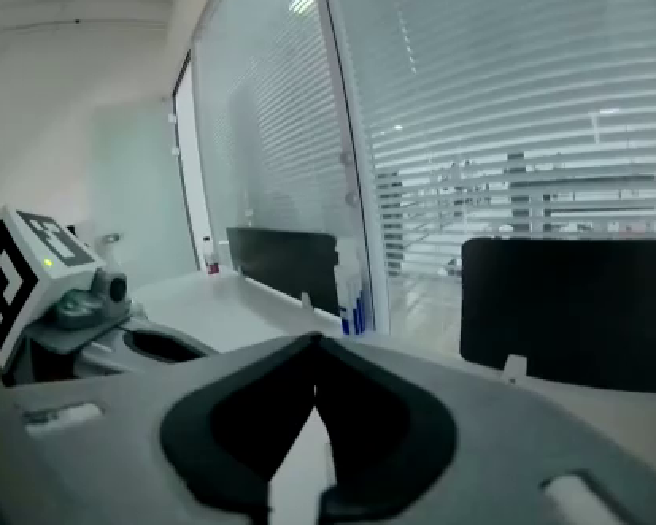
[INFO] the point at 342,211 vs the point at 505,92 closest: the point at 505,92
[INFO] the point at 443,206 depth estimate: 408 mm
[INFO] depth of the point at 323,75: 477 mm
